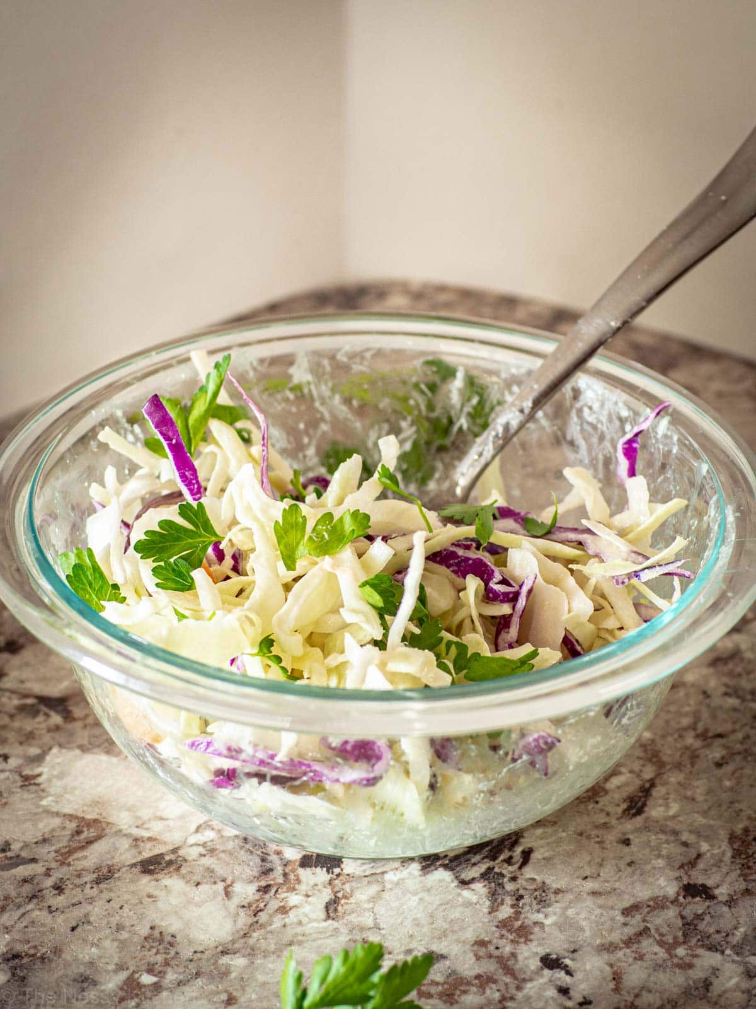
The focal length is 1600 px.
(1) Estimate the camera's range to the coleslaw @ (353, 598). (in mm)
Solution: Approximately 458 millimeters.
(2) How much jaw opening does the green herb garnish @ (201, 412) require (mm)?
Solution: Roughly 30 millimeters.
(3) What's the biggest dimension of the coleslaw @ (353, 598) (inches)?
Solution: It comes to about 7.1 inches.
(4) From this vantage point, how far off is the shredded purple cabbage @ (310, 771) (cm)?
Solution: Approximately 43.2 centimeters.
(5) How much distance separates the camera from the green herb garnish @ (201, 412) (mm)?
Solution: Maybe 541 millimeters.
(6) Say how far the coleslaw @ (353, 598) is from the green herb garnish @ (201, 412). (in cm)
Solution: roughly 11.4 centimeters
